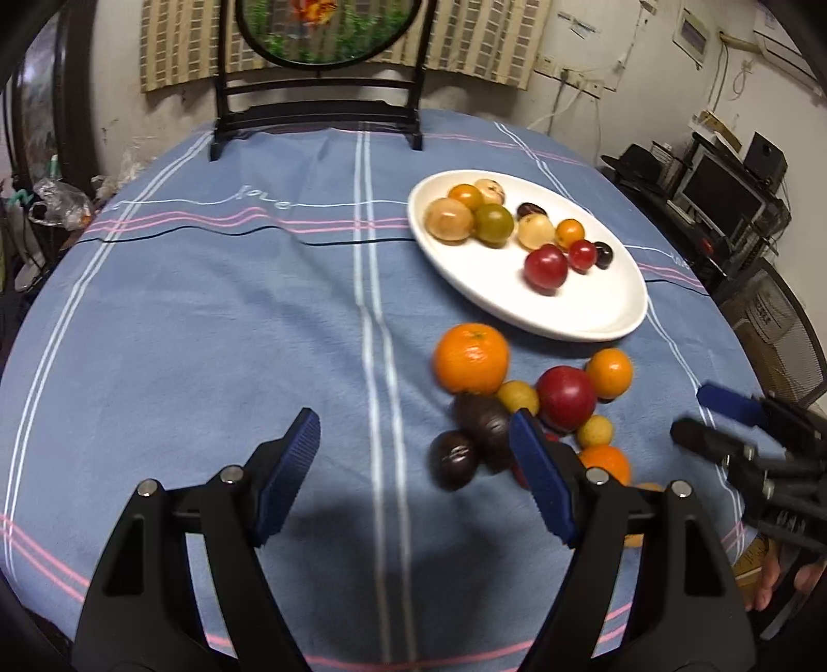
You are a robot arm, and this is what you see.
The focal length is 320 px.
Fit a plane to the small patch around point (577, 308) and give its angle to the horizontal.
~2 deg.

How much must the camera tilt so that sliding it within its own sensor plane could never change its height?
~39 deg.

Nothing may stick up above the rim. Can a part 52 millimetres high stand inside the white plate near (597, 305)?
No.

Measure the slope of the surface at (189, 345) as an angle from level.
~0 deg.

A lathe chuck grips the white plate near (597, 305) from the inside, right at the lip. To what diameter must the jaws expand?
~244 millimetres.

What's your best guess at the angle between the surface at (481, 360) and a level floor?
~26 deg.

